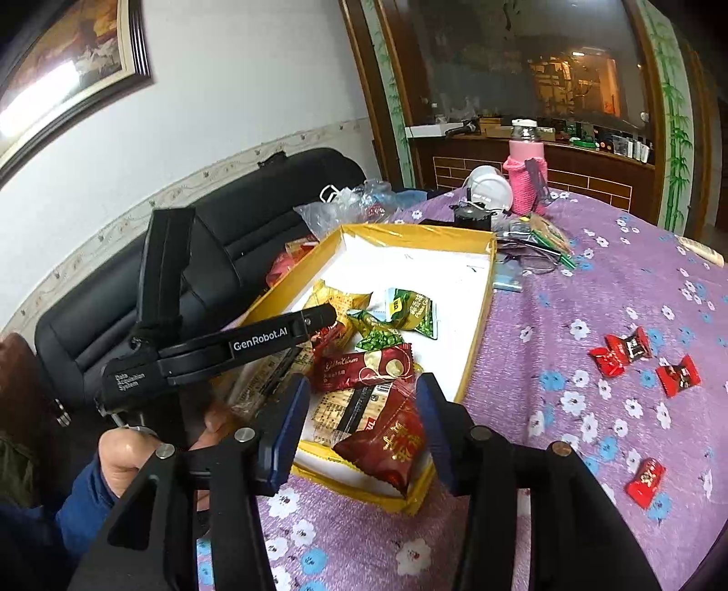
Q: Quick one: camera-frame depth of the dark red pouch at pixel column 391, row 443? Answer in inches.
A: The dark red pouch at pixel column 391, row 443 lies at roughly 5.8 inches from the camera.
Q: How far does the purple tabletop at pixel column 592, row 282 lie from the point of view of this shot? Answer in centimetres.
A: In camera coordinates, the purple tabletop at pixel column 592, row 282 has a depth of 27.2 centimetres.
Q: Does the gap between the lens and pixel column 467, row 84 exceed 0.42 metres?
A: Yes.
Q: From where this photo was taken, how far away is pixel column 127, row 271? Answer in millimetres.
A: The distance from the camera to pixel column 127, row 271 is 771 millimetres.
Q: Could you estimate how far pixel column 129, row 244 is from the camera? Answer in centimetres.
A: The range from the camera to pixel column 129, row 244 is 82.9 centimetres.
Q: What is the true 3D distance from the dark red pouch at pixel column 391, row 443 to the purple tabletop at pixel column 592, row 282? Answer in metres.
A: The real-world distance between the dark red pouch at pixel column 391, row 443 and the purple tabletop at pixel column 592, row 282 is approximately 0.326 metres.
